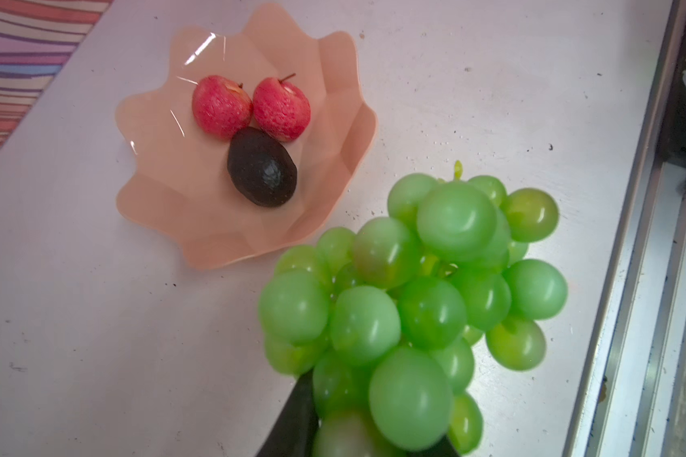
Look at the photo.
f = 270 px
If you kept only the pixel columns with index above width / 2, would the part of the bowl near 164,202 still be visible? no
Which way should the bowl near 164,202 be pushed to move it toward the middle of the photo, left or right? right
